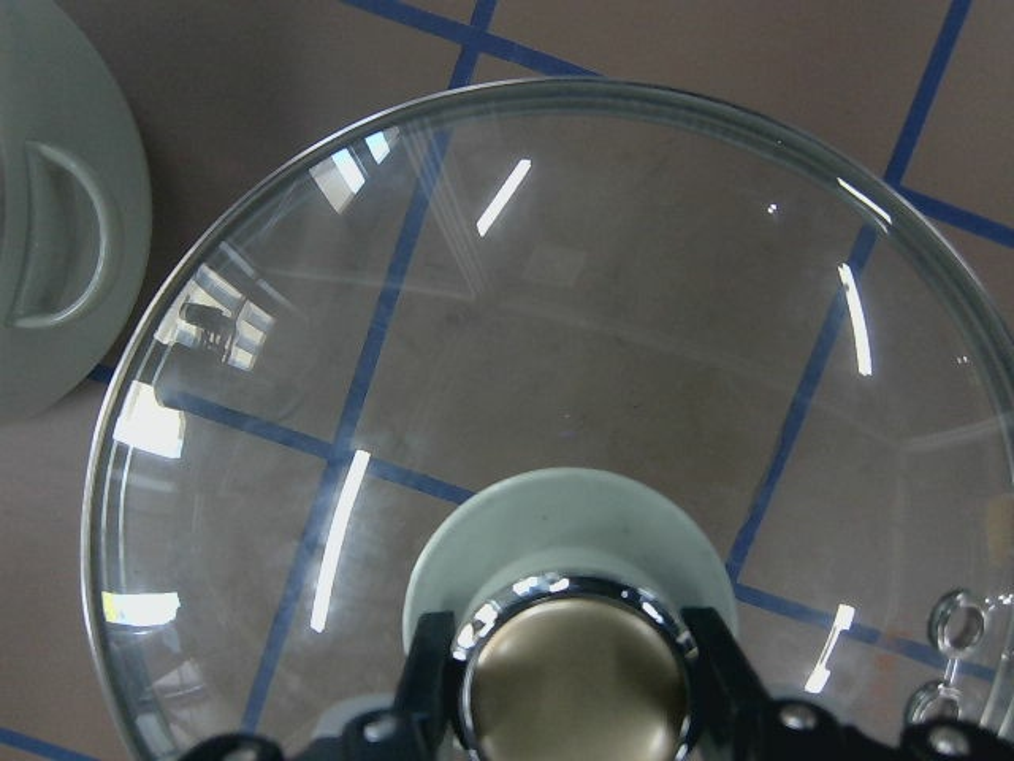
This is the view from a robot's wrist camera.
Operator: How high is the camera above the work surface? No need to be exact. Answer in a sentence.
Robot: The camera is 406 millimetres above the work surface.
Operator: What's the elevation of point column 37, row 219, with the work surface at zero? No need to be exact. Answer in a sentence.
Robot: Relative to the work surface, the height of point column 37, row 219 is 130 millimetres.
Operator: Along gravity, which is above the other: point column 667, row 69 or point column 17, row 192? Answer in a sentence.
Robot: Of point column 667, row 69 and point column 17, row 192, point column 17, row 192 is higher.
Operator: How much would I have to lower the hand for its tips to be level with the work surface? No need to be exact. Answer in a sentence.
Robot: The tool tip's height over the work surface is 257 millimetres.
